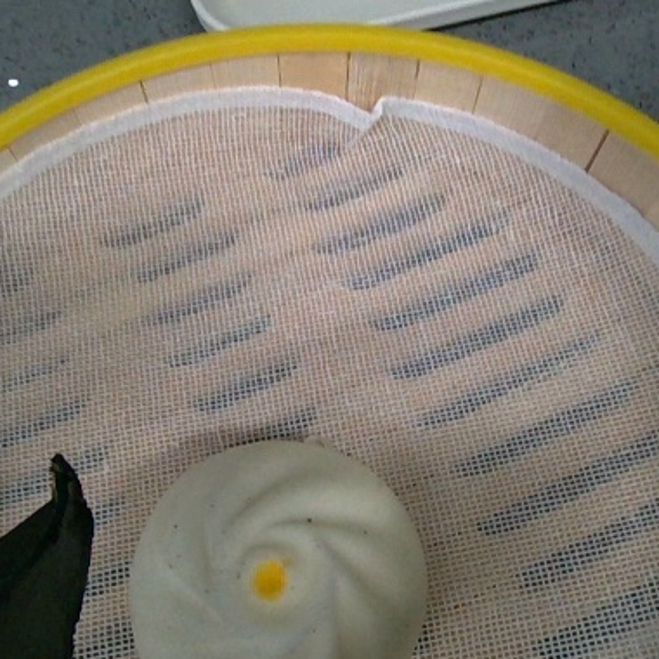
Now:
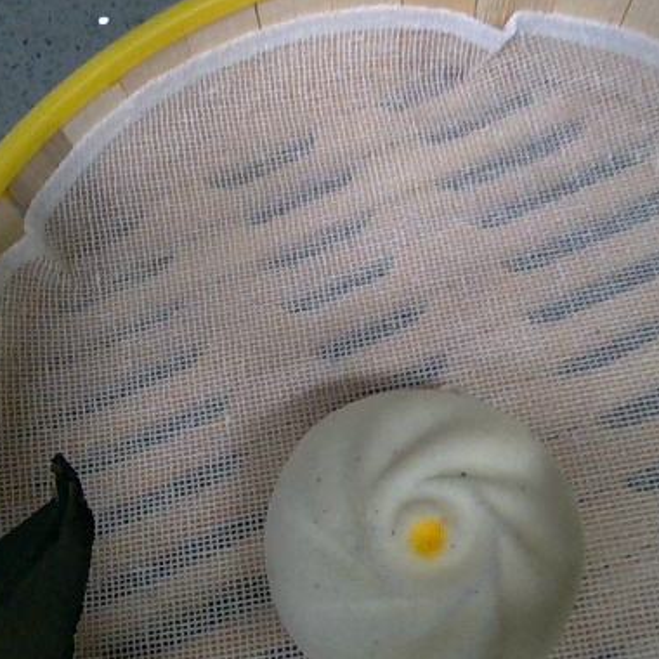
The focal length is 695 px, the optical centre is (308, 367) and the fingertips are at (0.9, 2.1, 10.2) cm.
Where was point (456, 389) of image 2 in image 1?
[322, 440]
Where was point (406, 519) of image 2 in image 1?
[251, 562]
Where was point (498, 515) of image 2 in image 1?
[337, 558]
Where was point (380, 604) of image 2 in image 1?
[226, 644]
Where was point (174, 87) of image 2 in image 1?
[64, 153]
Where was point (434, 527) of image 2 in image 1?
[276, 570]
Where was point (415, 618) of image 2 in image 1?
[257, 657]
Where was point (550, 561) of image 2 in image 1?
[387, 600]
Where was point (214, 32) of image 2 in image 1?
[101, 105]
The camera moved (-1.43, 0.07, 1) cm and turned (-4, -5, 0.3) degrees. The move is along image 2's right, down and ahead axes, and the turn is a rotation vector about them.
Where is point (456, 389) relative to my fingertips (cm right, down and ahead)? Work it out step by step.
In image 1: (322, 440)
Lens distortion: small
Corrected for the turn = (322, 440) rotated by (4, 5, -0.3) degrees = (383, 391)
Disparity in x = 383 - 456 = -73 px
Pixels from centre = 383 - 308 = 75 px
Depth = (focal length * move right - pixels from centre * move ahead) / disparity = (695 * (-1.43) - 75 * 1) / (-73) = (-993.85 - 75) / (-73) = -1068.85 / (-73) = 14.6 cm
Right of the camera = (x - centre x) * depth / focal length = (456 - 308) * 14.6 / 695 = 3.1 cm
Down from the camera = (y - centre y) * depth / focal length = (389 - 367) * 14.6 / 695 = 0.5 cm
Offset = (right, down, depth) - fingertips = (3.1, 0.5, 14.6) - (0.9, 2.1, 10.2) = (2.2, -1.6, 4.4) cm
Would the fingertips close on that exact spot? no
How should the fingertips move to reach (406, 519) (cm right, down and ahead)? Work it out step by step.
In image 1: (251, 562)
Lens distortion: small
Corrected for the turn = (251, 562) rotated by (4, 5, -0.3) degrees = (313, 510)
Disparity in x = 313 - 406 = -93 px
Pixels from centre = 313 - 308 = 5 px
Depth = (focal length * move right - pixels from centre * move ahead) / disparity = (695 * (-1.43) - 5 * 1) / (-93) = (-993.85 - 5) / (-93) = -998.85 / (-93) = 10.7 cm
Right of the camera = (x - centre x) * depth / focal length = (406 - 308) * 10.7 / 695 = 1.5 cm
Down from the camera = (y - centre y) * depth / focal length = (519 - 367) * 10.7 / 695 = 2.3 cm
Offset = (right, down, depth) - fingertips = (1.5, 2.3, 10.7) - (0.9, 2.1, 10.2) = (0.6, 0.2, 0.5) cm
Would the fingertips close on that exact spot? yes
